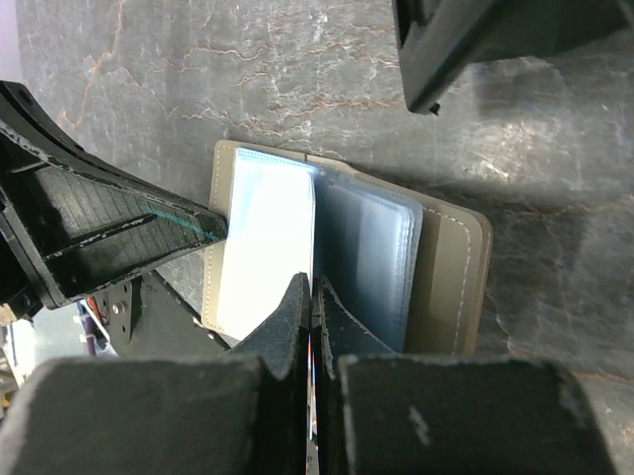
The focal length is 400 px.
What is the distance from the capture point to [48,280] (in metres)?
0.178

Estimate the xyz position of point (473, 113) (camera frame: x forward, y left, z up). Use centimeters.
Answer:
(12.2, -4.8, 3.8)

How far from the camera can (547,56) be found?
105mm

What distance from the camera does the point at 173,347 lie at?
11.33 inches

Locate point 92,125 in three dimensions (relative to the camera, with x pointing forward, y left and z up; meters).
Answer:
(0.334, 0.190, 0.095)

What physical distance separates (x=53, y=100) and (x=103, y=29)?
5.86 inches

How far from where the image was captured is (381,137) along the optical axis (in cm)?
14.6

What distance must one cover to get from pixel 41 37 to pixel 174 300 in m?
0.317

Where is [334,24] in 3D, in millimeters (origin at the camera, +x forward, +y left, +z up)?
(152, -7, 82)

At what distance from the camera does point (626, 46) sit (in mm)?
96

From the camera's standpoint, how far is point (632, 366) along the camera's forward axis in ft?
0.345

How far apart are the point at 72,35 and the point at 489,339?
0.392 meters

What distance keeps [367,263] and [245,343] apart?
2.51 inches

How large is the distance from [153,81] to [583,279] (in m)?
0.254

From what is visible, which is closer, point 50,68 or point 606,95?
point 606,95

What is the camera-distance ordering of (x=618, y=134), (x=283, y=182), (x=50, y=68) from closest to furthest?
(x=618, y=134) < (x=283, y=182) < (x=50, y=68)

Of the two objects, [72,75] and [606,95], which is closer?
[606,95]

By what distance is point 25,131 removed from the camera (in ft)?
0.542

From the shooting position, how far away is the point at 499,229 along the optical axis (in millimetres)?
123

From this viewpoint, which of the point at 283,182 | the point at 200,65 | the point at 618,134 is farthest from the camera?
the point at 200,65

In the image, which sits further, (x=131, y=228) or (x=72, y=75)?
(x=72, y=75)

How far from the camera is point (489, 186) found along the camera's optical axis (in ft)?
0.403
